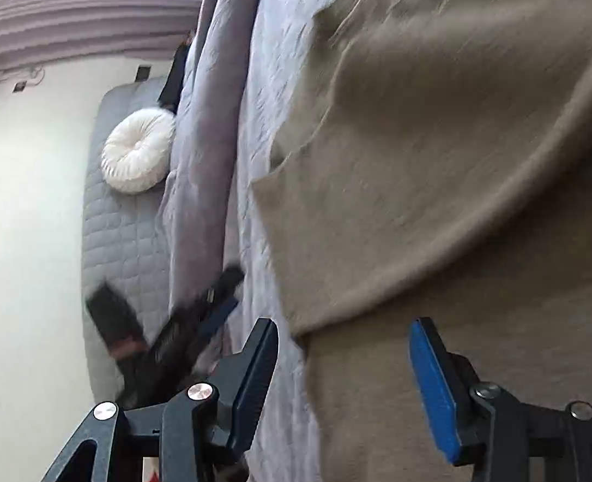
Which would the camera see as farther away: the spot at (426, 85) or the spot at (392, 171)?
Answer: The spot at (392, 171).
Seen from the camera, which is farther off, the spot at (297, 234) or the spot at (137, 90)?
Answer: The spot at (137, 90).
Would you say the spot at (190, 180) or the spot at (170, 327) is farther from the camera?
Answer: The spot at (190, 180).
What distance is the spot at (584, 360) from the camera at? (in cm)
Answer: About 8 cm.
